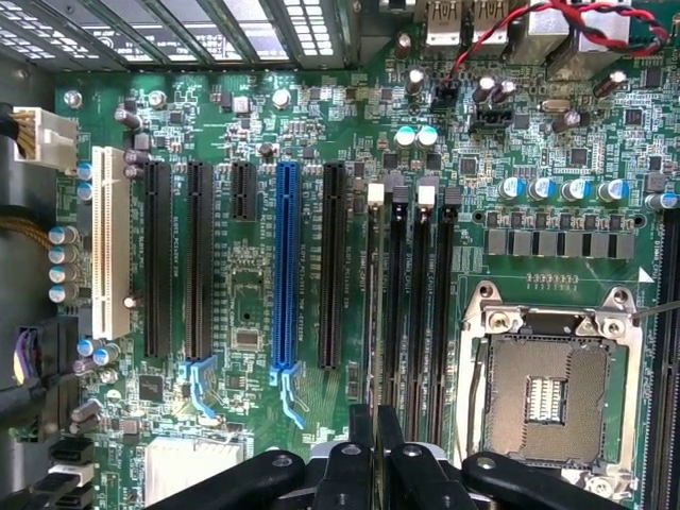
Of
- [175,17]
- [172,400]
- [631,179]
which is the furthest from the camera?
[172,400]

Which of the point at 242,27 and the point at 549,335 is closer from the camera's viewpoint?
the point at 242,27

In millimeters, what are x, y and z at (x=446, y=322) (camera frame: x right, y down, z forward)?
(48, 28, 185)

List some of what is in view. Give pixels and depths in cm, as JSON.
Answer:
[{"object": "CPU socket", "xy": [548, 393], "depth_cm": 18.4}]

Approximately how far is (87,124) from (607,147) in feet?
0.774

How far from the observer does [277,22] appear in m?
0.147

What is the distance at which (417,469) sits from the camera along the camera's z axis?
93 mm

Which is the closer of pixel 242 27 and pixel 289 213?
pixel 242 27

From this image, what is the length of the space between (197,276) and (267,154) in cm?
6.4

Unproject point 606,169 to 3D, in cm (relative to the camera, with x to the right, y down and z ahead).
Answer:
(11.4, -3.9, 17.7)

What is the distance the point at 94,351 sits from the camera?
0.196 meters

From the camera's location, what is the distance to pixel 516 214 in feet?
0.595

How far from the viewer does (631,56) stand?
0.565 feet

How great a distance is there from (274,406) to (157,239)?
95 millimetres

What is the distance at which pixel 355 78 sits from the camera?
0.185m

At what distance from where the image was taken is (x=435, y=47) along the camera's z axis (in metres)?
0.168

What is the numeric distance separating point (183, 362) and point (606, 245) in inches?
7.49

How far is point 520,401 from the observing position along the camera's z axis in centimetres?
18.5
